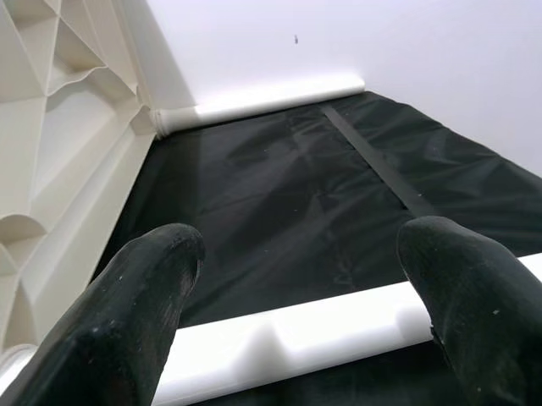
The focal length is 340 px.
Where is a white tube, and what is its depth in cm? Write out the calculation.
Position in the image: (247, 101)
Edges: (154, 122), (359, 77)
Span in the image = √((359 - 154)² + (122 - 77)²) = 210 px
Real span ≈ 36.6 cm
Distance = focal length × real span / span in the image = 340 × 36.6 / 210 = 59.3 cm
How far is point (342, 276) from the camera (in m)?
0.258
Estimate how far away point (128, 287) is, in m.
0.063
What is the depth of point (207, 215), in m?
0.367
